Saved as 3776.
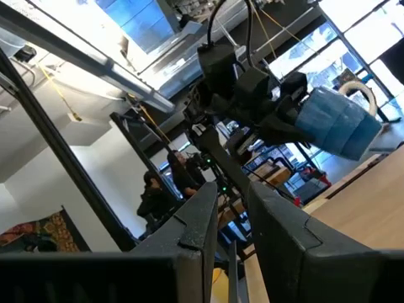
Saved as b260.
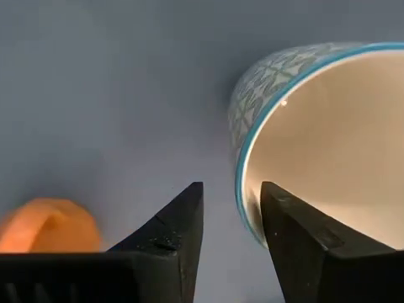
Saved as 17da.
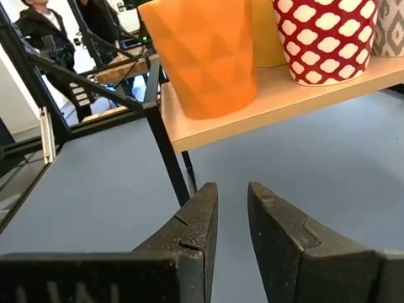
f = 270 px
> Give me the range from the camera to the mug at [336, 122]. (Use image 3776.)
0.36 meters
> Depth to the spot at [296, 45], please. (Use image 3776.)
3.79 meters
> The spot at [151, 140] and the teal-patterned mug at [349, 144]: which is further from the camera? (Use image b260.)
the spot at [151, 140]
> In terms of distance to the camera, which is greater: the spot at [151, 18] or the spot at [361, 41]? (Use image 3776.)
the spot at [361, 41]
